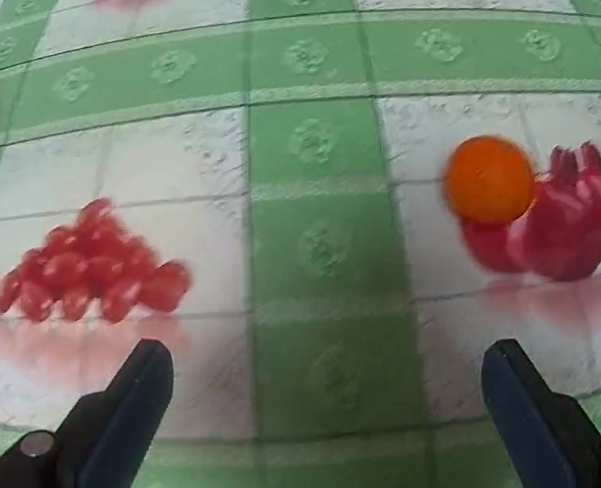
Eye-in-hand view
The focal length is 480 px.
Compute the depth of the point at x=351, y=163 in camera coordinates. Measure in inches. Approx. 7.7 in
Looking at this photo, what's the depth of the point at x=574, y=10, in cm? Approx. 22.6 cm
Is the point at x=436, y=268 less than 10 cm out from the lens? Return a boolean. False
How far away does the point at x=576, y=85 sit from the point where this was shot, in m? Approx. 0.204 m
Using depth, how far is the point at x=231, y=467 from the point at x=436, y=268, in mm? Approx. 103 mm
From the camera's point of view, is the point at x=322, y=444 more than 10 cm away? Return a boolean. True
